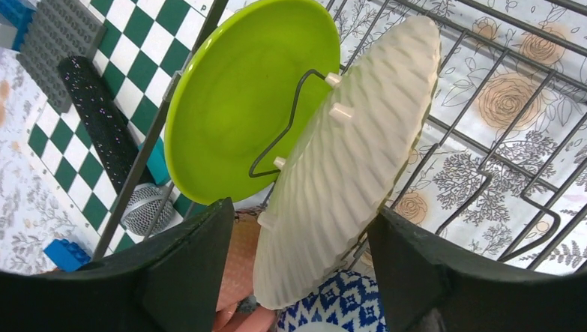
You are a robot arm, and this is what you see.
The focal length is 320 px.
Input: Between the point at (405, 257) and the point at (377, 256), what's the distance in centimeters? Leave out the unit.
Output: 3.3
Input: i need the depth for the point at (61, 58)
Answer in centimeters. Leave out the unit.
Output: 41.0
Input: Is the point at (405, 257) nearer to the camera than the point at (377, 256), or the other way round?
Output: point at (405, 257)
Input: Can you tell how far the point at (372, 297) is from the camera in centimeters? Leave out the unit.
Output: 22.7
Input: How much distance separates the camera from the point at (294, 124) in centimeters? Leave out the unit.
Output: 23.0
